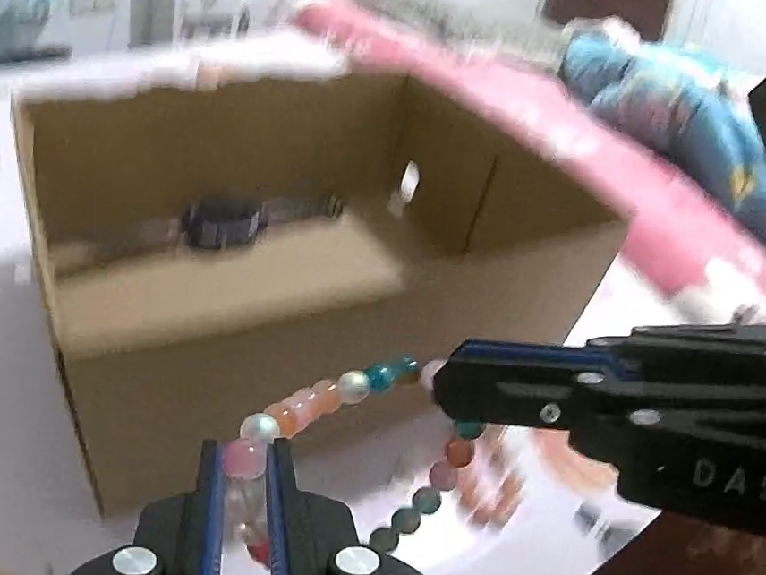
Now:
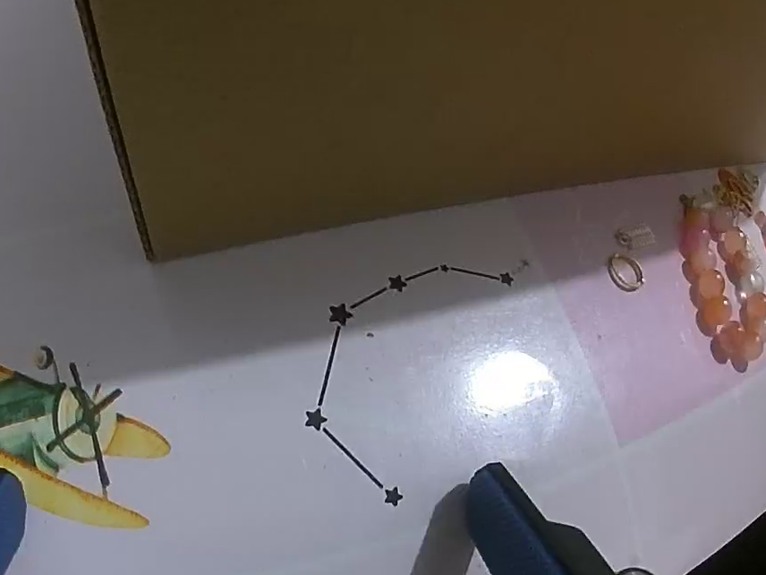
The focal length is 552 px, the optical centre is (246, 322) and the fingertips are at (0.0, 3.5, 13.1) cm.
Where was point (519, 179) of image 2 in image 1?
[321, 441]
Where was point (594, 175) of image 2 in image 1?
[379, 423]
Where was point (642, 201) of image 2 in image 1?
[421, 430]
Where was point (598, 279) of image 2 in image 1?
[381, 491]
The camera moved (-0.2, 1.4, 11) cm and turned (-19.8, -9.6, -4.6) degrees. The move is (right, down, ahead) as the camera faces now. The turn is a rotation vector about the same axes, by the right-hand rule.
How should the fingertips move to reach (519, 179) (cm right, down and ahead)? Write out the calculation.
In image 1: (321, 441)
Lens distortion: too large to triangulate
Estimated depth ≈ 14.1 cm
Right of the camera ≈ 7.9 cm
Down from the camera ≈ -4.1 cm
From the fingertips = (right, down, depth) - fingertips = (7.9, -4.1, 14.1) - (0.0, 3.5, 13.1) = (7.9, -7.6, 1.0) cm
Between the fingers? no
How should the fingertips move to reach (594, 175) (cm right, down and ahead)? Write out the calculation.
In image 1: (379, 423)
Lens distortion: too large to triangulate
Estimated depth ≈ 14.8 cm
Right of the camera ≈ 11.3 cm
Down from the camera ≈ -4.8 cm
From the fingertips = (right, down, depth) - fingertips = (11.3, -4.8, 14.8) - (0.0, 3.5, 13.1) = (11.3, -8.3, 1.7) cm
Between the fingers? no
